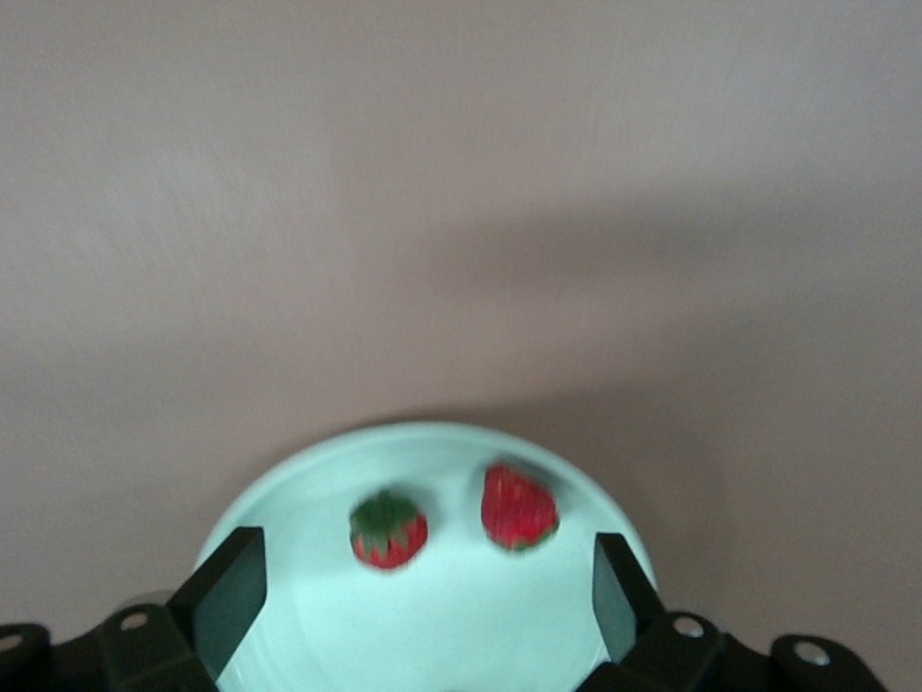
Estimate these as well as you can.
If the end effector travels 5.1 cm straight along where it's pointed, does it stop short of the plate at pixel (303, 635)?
Yes.
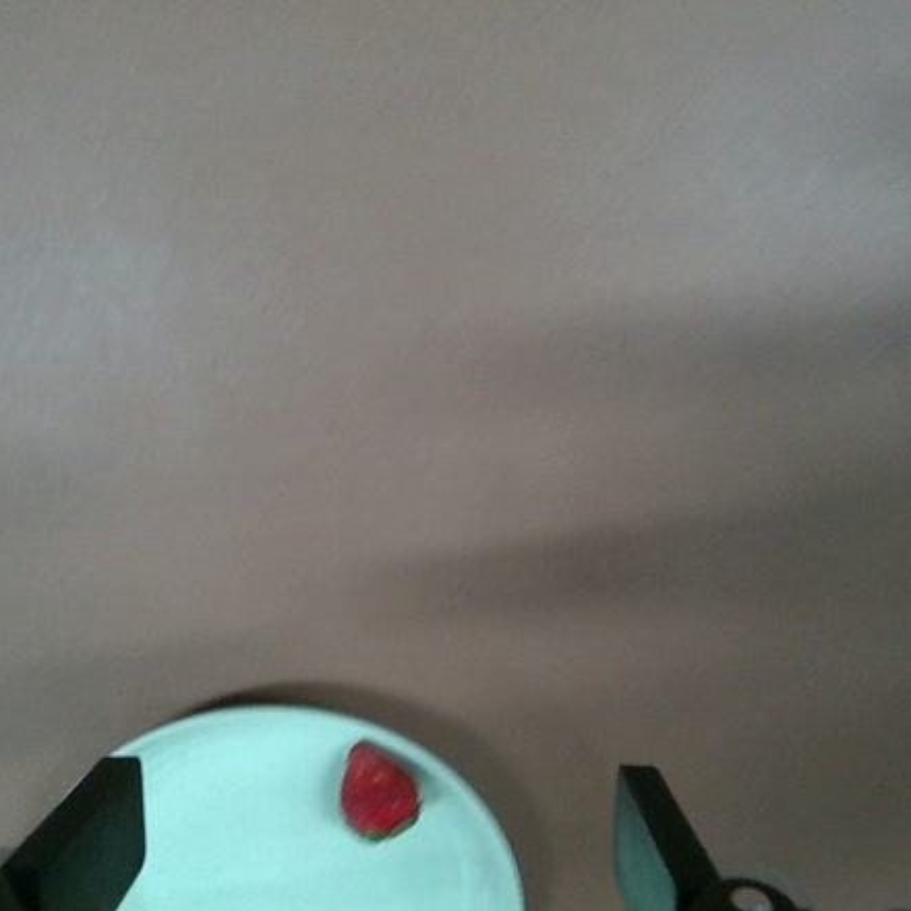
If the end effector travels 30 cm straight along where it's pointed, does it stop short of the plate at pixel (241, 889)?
No.
